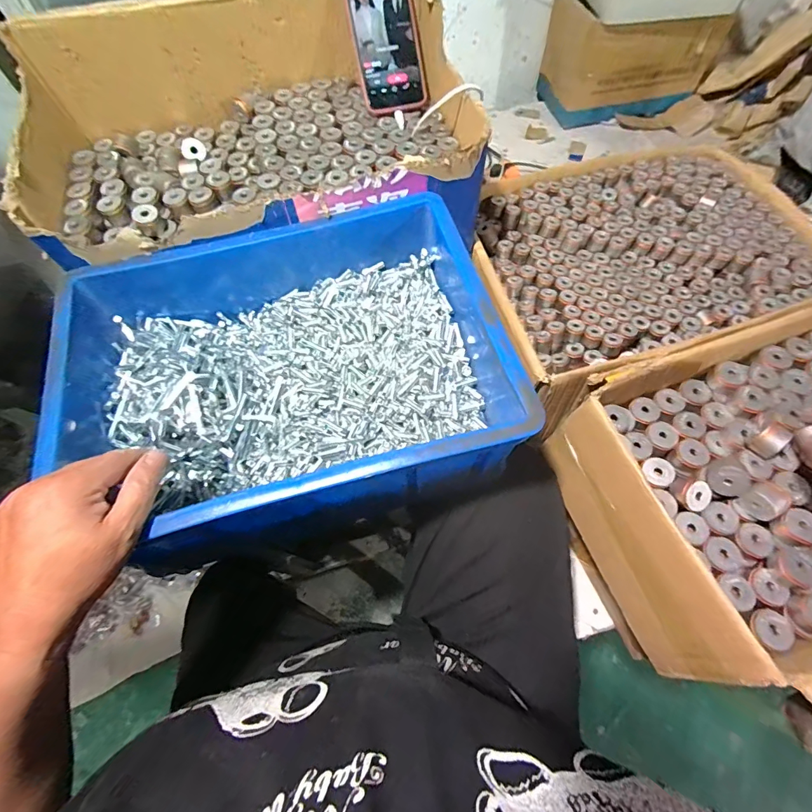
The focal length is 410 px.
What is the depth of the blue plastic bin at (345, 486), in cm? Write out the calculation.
Edge pixels: (32, 473), (521, 360)
Real size ≈ 51.1 cm
Size in pixels = √((521 - 32)² + (473 - 360)²) = 502 px
Distance = focal length · real size / size in pixels = 410 · 51.1 / 502 = 41.7 cm
